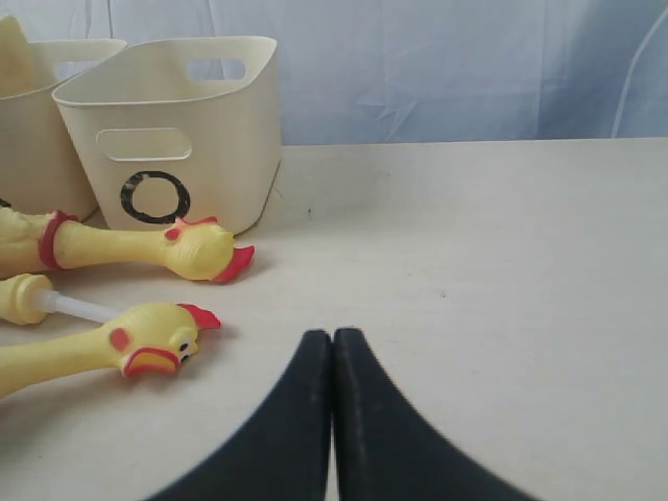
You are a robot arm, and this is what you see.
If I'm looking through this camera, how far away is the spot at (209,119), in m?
0.43 metres
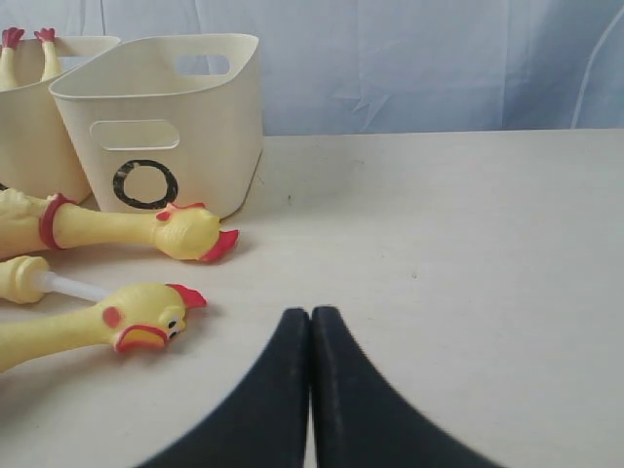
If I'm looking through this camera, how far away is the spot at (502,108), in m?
0.77 metres
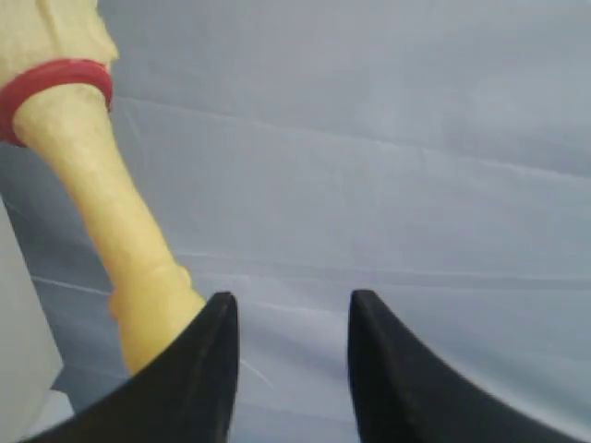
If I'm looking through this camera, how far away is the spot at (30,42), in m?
0.18 metres
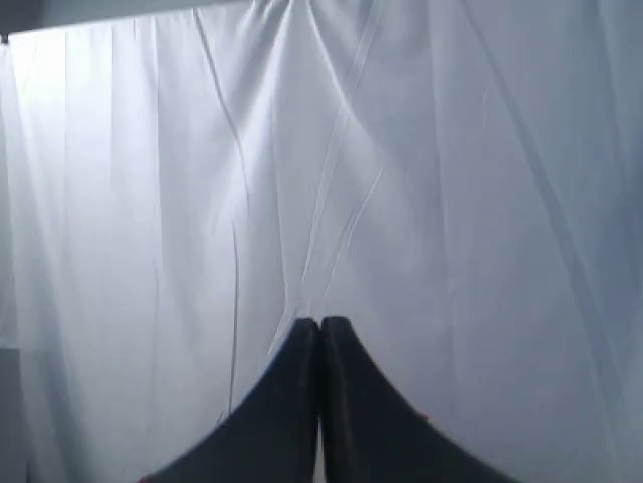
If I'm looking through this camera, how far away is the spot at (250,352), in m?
0.89 metres
